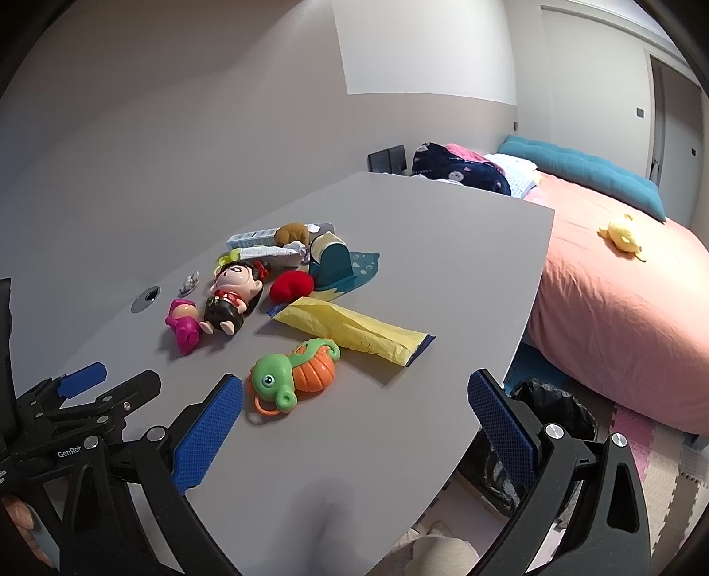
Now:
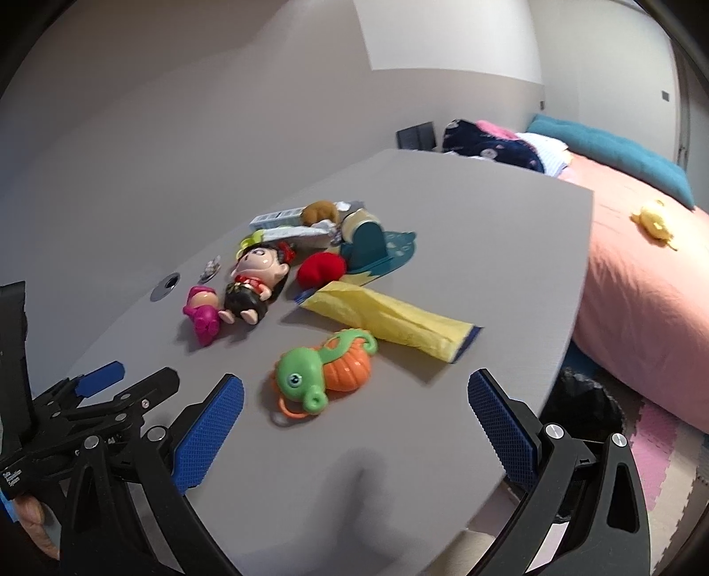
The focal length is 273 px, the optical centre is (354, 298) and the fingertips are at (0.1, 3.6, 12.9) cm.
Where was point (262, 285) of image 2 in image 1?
[238, 299]
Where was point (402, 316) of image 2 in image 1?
[363, 327]
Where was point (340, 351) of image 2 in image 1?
[307, 356]
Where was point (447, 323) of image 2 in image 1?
[402, 333]
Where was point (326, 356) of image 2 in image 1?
[296, 360]
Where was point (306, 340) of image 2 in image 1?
[278, 349]
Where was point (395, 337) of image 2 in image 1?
[356, 346]
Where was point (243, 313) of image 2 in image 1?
[222, 324]
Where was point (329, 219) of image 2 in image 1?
[300, 240]
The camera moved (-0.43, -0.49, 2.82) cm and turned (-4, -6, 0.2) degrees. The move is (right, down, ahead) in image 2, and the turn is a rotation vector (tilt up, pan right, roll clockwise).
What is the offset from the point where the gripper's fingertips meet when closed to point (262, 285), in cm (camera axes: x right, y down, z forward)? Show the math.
In image 1: (238, 299)
Lens distortion: small
Corrected for the turn = (238, 299) rotated by (4, 6, -0.2) degrees = (270, 281)
Disparity in x = 270 - 262 = 8 px, too small to triangulate
Estimated depth: about 24.1 cm
Right of the camera: about -8.5 cm
Down from the camera: about -1.2 cm
Offset = (right, down, depth) - fingertips = (-8.5, -1.2, 24.1) - (0.1, 3.6, 12.9) = (-8.6, -4.8, 11.2) cm
Between the fingers? no
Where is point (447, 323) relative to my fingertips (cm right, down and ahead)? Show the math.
In image 1: (402, 333)
Lens distortion: too large to triangulate
Estimated depth: about 19.1 cm
Right of the camera: about 6.8 cm
Down from the camera: about 1.8 cm
Offset = (right, down, depth) - fingertips = (6.8, 1.8, 19.1) - (0.1, 3.6, 12.9) = (6.7, -1.8, 6.2) cm
Between the fingers? no
